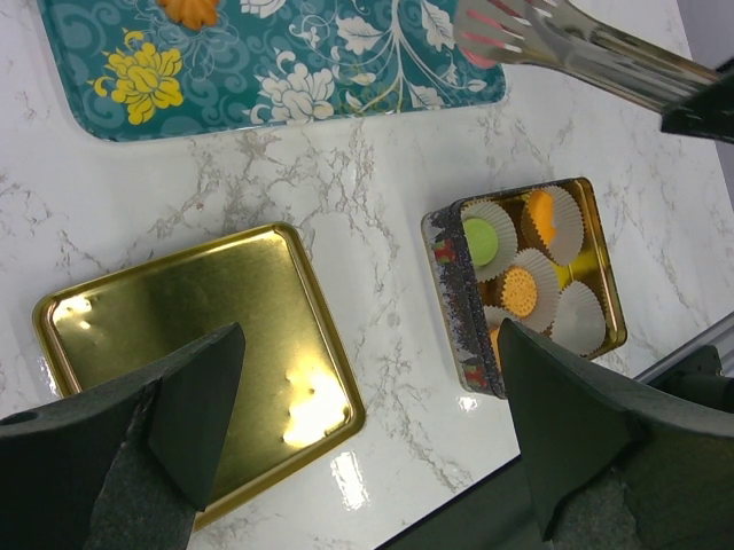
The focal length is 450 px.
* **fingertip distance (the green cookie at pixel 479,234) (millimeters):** 288
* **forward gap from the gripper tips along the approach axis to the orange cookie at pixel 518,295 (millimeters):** 178
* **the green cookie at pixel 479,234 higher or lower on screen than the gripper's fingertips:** higher
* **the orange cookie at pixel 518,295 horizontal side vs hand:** right
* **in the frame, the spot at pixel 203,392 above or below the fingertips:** below
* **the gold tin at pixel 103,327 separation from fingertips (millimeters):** 221
